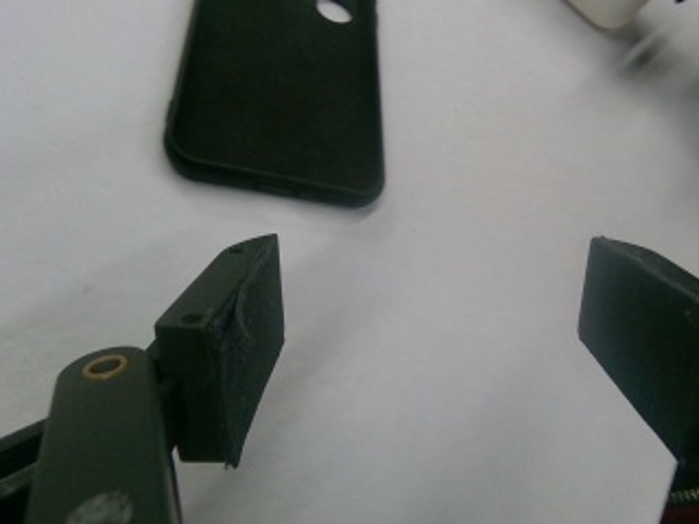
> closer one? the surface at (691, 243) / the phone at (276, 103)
I'd say the phone at (276, 103).
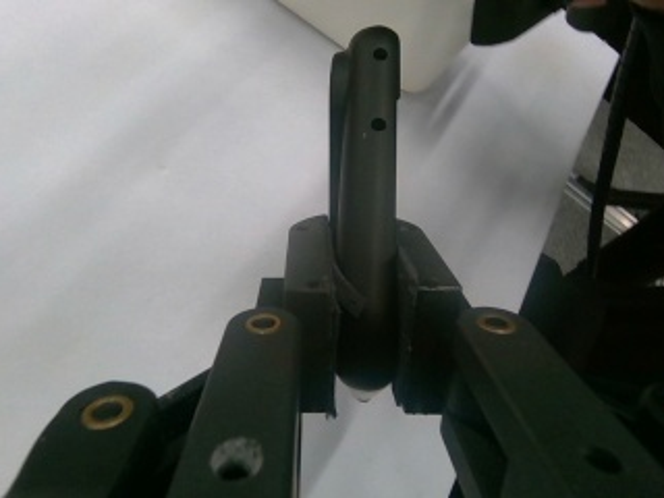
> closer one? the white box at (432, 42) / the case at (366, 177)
I'd say the case.
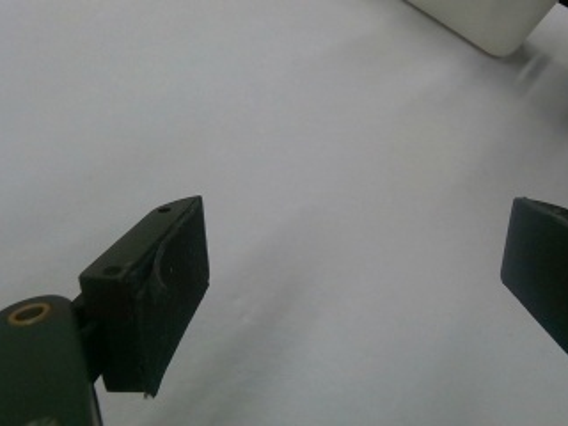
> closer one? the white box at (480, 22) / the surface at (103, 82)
I'd say the surface at (103, 82).
